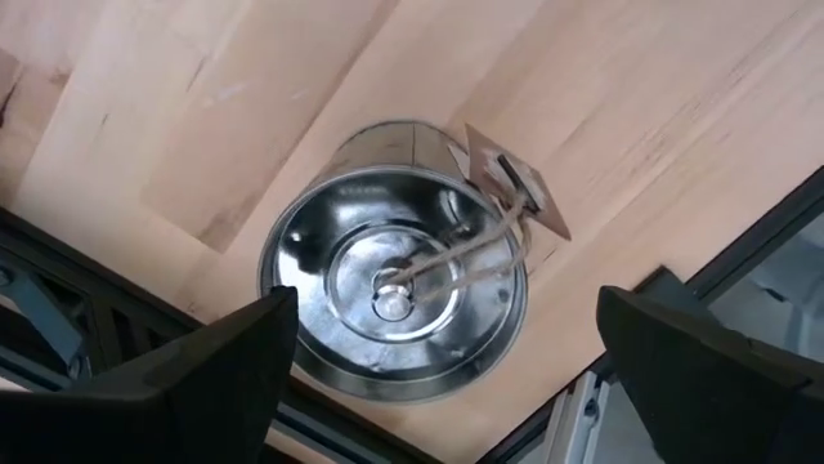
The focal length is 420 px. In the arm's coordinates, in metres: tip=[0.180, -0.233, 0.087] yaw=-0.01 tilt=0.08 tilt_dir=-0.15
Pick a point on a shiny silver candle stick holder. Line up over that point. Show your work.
Shiny silver candle stick holder: pixel (392, 258)
Spot straight below the gripper: (445, 281)
Gap right in the image ≈ -0.016 m
Gap up in the image ≈ 0.009 m
Image right, in the arm's axes = (cos(yaw), sin(yaw)) = (cos(-0.01), sin(-0.01)) = (1.000, -0.010)
Image up, in the arm's axes = (-sin(yaw), cos(yaw)) = (0.010, 1.000)
Move = gap right × image right + gap up × image up = -0.016 × (1.000, -0.010) + 0.009 × (0.010, 1.000) = (-0.016, 0.009) m
Target = tip + move = (0.180, -0.233) + (-0.016, 0.009) = (0.164, -0.224) m
Length of the move = √((-0.016)² + 0.009²) = 0.018 m
Lined up to begin with (within 0.02 m)? 0.018 < 0.02, so yes
